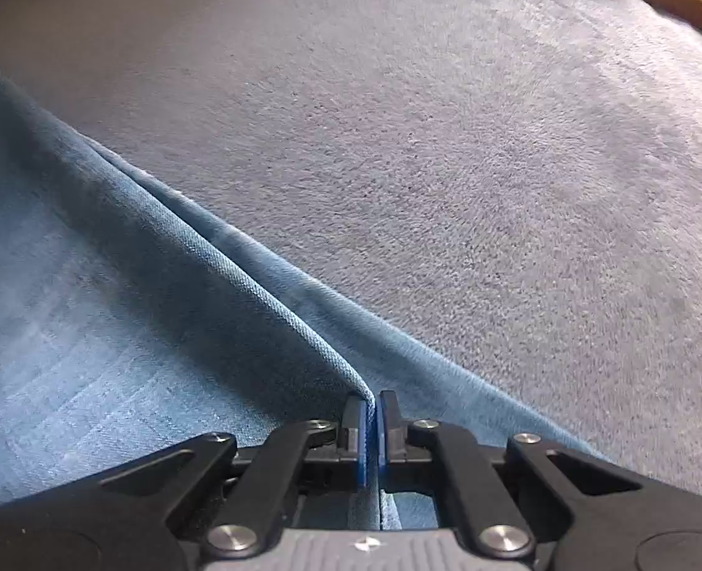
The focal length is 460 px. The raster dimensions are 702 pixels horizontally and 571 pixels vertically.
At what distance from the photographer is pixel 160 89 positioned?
23.0 centimetres

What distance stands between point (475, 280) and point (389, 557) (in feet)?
0.489

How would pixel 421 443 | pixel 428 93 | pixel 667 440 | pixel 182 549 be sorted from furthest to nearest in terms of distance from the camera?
pixel 428 93 > pixel 667 440 > pixel 421 443 > pixel 182 549

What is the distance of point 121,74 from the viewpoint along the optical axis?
0.777 feet

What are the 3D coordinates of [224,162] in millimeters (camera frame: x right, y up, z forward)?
(-60, 59, 209)

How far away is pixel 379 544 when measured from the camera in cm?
5.8

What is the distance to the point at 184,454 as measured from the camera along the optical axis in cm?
8.6

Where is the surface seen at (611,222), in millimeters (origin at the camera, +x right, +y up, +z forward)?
(134, 36, 209)

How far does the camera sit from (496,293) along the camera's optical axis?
0.189m

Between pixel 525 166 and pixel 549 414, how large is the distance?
0.125 metres

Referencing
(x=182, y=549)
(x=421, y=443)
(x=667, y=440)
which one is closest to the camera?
(x=182, y=549)

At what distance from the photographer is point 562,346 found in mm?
181

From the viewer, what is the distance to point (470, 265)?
0.194 metres

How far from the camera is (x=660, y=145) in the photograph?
238 mm

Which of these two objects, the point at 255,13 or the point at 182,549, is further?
the point at 255,13

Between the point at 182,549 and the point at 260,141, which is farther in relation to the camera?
the point at 260,141

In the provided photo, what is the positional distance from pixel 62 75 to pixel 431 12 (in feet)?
0.819

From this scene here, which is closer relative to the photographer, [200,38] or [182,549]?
[182,549]

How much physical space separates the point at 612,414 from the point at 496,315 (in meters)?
0.069

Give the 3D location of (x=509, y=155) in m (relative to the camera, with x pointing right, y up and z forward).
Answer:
(0.081, 0.069, 0.221)

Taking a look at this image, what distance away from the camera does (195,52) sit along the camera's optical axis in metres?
0.244

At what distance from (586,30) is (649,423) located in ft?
0.968

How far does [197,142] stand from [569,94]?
8.62 inches
